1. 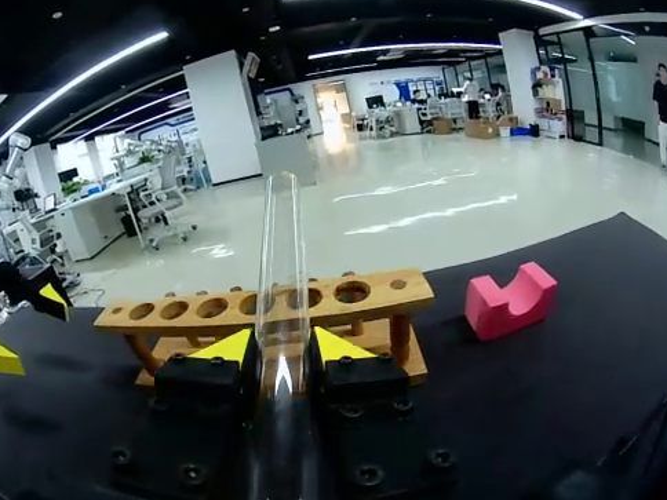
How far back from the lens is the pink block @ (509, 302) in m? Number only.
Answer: 0.22
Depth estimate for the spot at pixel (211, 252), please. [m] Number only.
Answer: 2.42
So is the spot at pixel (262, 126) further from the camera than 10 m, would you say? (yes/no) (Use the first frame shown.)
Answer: No.
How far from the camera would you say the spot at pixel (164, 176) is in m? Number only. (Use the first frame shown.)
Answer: 2.79
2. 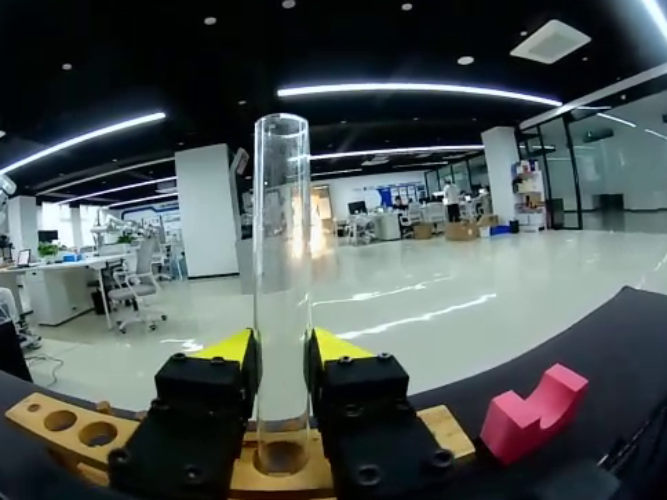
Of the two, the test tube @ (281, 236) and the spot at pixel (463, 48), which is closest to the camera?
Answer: test tube @ (281, 236)
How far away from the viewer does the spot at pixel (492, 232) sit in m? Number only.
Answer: 5.45
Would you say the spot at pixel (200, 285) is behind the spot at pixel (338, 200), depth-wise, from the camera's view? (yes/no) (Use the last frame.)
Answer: No.
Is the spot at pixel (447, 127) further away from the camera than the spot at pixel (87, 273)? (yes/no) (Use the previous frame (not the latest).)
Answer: Yes.
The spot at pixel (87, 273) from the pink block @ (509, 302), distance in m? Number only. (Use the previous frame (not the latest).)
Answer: 3.44
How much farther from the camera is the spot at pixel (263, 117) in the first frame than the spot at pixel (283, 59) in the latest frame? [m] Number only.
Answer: 2.24
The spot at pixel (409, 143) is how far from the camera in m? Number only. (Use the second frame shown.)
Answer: 5.25
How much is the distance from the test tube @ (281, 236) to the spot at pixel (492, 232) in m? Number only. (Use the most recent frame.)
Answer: 6.33
